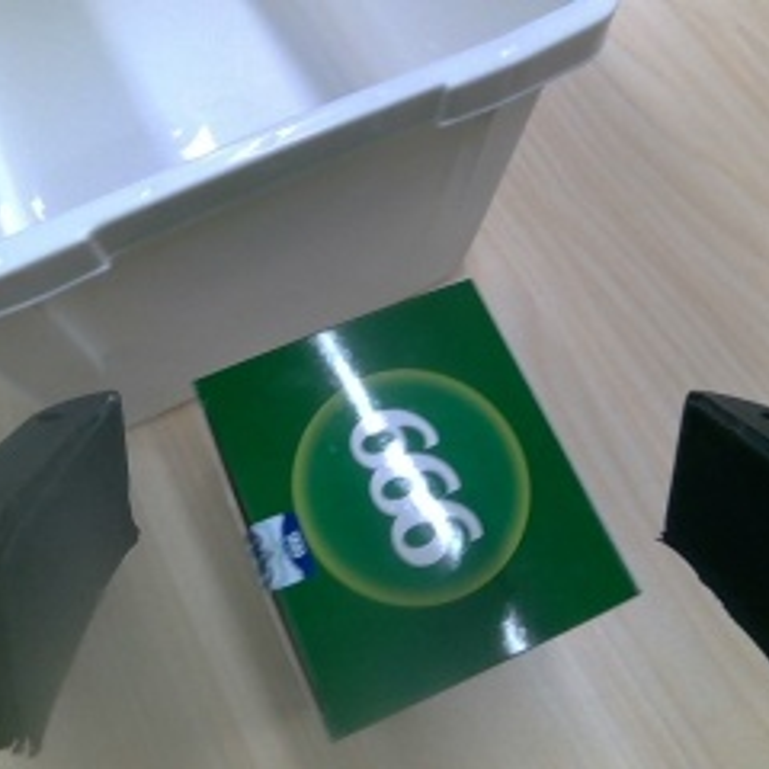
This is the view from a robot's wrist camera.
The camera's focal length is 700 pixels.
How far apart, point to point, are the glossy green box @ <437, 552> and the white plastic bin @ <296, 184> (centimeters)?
Roughly 8.5 cm in a straight line.
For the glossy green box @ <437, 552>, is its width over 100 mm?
No
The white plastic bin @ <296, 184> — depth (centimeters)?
Depth: 14.7 cm.
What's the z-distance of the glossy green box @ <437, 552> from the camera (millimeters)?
Depth: 154 mm.
